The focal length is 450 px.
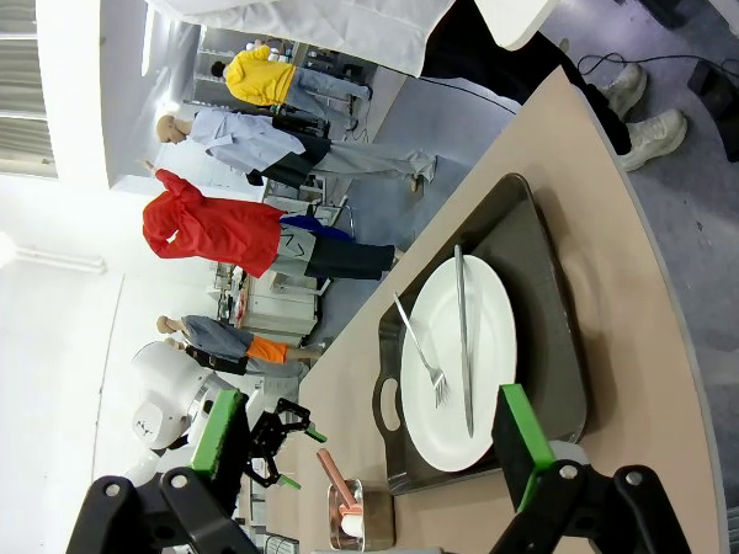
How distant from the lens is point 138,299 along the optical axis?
529.4cm

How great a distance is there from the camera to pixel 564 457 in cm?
9.9

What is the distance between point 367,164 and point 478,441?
6.803ft

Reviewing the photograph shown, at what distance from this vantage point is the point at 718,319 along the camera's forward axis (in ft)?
2.95

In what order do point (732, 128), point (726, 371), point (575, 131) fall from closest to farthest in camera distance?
point (575, 131)
point (726, 371)
point (732, 128)

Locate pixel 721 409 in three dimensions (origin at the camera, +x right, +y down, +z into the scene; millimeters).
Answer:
(879, 329, 835)

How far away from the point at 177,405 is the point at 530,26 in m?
0.78

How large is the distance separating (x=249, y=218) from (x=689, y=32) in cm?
218.6

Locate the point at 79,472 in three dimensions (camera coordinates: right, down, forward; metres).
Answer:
(-3.453, 2.290, 4.150)

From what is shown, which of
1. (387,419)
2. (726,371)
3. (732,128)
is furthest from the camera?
(732,128)

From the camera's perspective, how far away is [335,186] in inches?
165.42

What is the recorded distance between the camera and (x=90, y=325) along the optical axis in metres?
4.86

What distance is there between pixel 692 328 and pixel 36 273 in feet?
20.95

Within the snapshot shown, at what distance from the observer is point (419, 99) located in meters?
2.83

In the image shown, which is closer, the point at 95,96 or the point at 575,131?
the point at 575,131

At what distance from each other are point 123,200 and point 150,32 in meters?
1.95

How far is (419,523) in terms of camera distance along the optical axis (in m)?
0.56

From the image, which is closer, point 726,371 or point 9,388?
point 726,371

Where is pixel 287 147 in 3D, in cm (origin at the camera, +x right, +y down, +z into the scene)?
(-42.6, -67.3, 222.9)

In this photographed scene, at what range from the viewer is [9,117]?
11.387 ft

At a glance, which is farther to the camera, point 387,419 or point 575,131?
point 387,419

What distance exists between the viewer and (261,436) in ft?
2.16

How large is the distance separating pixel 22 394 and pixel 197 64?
4938mm
